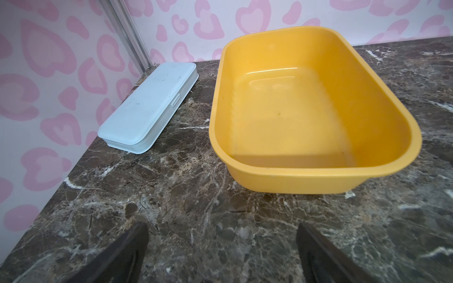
How far does the storage box located at (131, 130) sit to either side of the jaws? (Unit: cm) Format: JSON Count right as positive.
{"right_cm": -12.8}
Tell me whether the jaws would still fall short of the storage box located at (131, 130) once pushed 8 cm along their axis. Format: JSON
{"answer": true}
